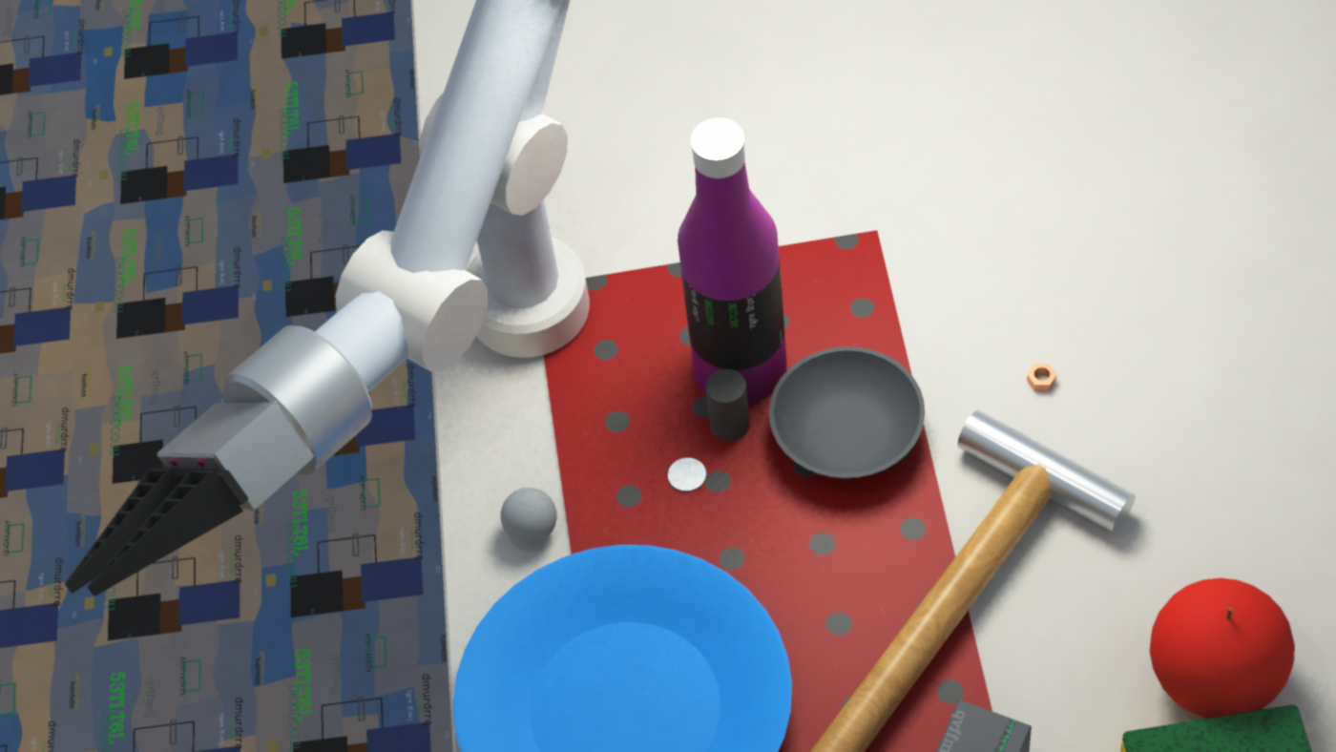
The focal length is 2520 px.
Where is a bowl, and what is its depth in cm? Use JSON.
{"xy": [846, 412], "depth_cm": 158.3}
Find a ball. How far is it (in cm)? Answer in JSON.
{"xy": [528, 515], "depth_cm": 152.9}
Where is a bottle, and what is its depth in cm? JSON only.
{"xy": [731, 267], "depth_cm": 147.9}
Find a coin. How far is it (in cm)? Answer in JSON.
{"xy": [686, 474], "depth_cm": 157.0}
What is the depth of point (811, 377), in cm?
158.6
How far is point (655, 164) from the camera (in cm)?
171.3
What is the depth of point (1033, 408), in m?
1.58
